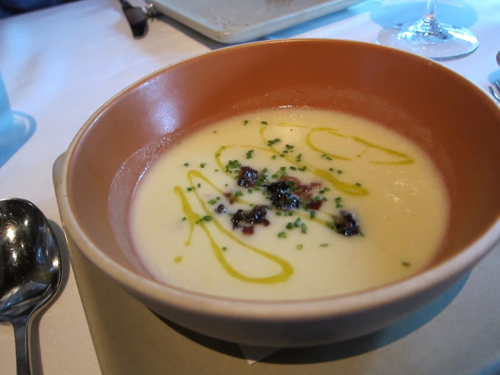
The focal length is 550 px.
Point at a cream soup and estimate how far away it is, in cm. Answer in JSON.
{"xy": [289, 206], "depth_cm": 25.8}
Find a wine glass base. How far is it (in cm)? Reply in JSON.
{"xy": [430, 41], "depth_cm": 36.6}
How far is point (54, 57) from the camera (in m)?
0.407
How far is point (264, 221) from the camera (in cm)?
25.1
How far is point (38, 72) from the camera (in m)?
0.388
